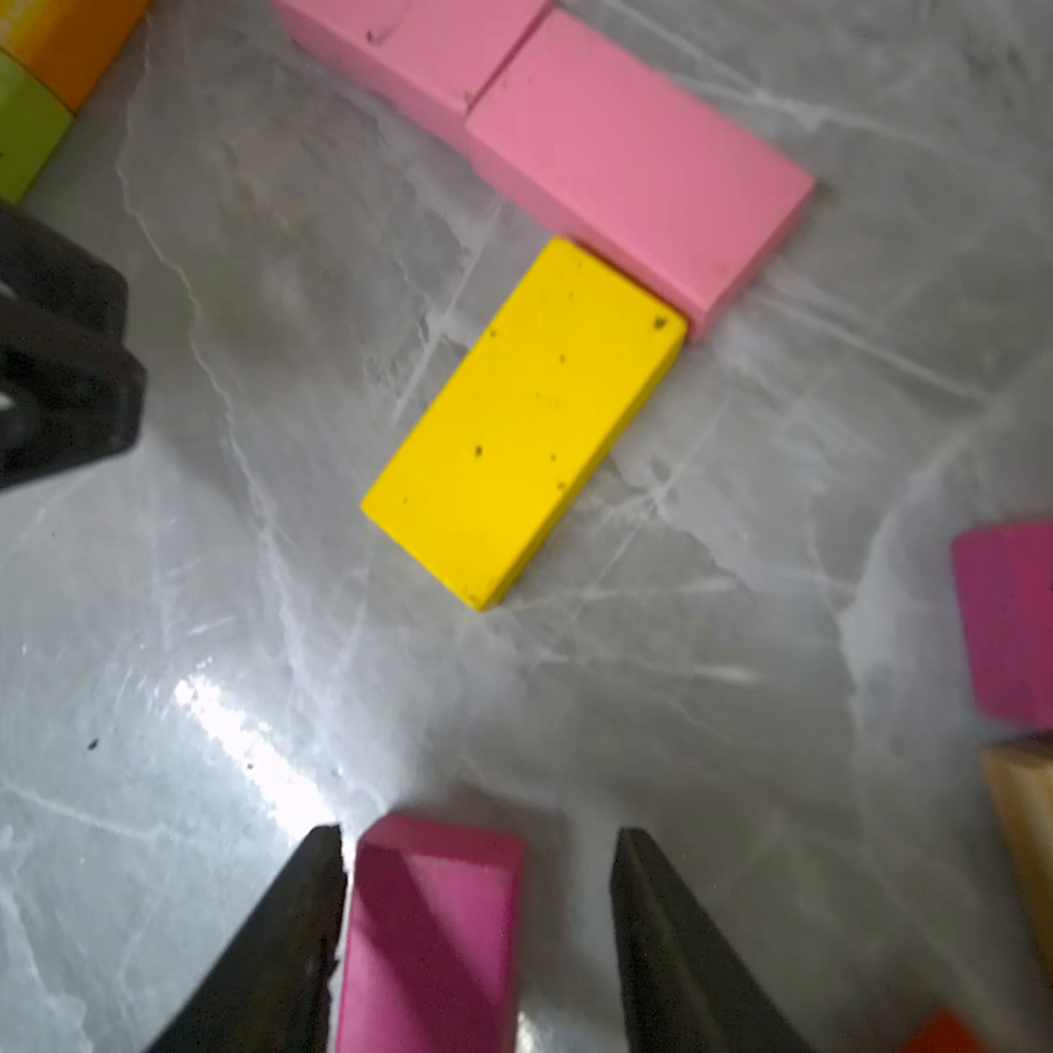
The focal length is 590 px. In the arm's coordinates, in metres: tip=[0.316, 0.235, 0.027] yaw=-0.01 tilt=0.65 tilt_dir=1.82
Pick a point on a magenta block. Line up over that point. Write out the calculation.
Magenta block: at (434, 920)
Spot straight below the gripper: (486, 852)
Offset right in the picture ≈ -0.008 m
Offset up in the picture ≈ -0.009 m
Picture right, in the arm's axes = (cos(yaw), sin(yaw)) = (cos(-0.01), sin(-0.01)) = (1.000, -0.010)
Picture up, in the arm's axes = (-sin(yaw), cos(yaw)) = (0.010, 1.000)
Move = offset right × picture right + offset up × picture up = -0.008 × (1.000, -0.010) + (-0.009) × (0.010, 1.000) = (-0.008, -0.009) m
Goal = tip + move = (0.316, 0.235) + (-0.008, -0.009) = (0.308, 0.226) m
Length of the move = √((-0.008)² + (-0.009)²) = 0.012 m
Already lined up (within 0.02 m)? 0.012 < 0.02, so yes
